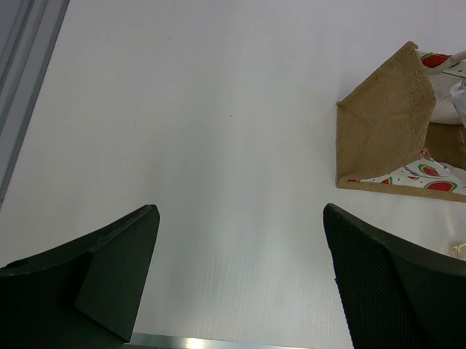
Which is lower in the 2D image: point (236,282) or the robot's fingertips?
In the 2D image, point (236,282) appears lower than the robot's fingertips.

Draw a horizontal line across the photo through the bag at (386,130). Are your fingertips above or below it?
The fingertips appear below the bag at (386,130) in the photo.

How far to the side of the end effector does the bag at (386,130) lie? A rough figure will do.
7 inches right, roughly.

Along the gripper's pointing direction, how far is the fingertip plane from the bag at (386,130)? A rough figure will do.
Still 7 inches.

